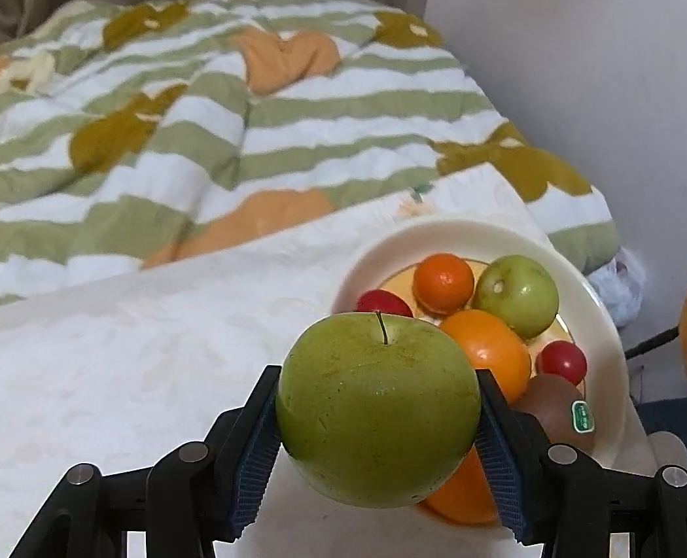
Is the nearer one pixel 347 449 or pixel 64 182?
pixel 347 449

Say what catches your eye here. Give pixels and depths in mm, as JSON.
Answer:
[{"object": "sticker", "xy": [583, 418], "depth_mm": 177}, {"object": "green apple", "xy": [380, 407], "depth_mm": 80}, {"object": "striped quilt", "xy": [226, 135], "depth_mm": 541}, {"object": "bowl", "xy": [602, 324], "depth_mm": 230}, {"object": "white cloth", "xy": [88, 369], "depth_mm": 203}, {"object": "small green fruit", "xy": [516, 295], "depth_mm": 211}]

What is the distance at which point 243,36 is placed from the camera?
0.664 metres

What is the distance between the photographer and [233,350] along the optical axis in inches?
8.87

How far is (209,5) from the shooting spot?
784 millimetres

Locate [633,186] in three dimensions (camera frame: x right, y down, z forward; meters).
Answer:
(0.542, -0.176, 0.604)

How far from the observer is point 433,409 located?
0.084m

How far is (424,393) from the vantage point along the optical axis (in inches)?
3.32

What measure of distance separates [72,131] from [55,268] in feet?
0.820

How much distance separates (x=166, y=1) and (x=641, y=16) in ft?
3.860

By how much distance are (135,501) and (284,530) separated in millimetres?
140

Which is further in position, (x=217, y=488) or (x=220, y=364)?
(x=220, y=364)

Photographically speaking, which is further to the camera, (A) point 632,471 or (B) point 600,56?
(B) point 600,56

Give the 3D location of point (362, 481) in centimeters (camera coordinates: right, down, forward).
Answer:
(0.4, 4.5, 8.1)

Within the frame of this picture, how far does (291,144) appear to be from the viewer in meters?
0.596

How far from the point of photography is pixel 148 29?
2.419 ft

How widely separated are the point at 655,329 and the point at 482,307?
661 mm

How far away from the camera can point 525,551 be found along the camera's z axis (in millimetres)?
178
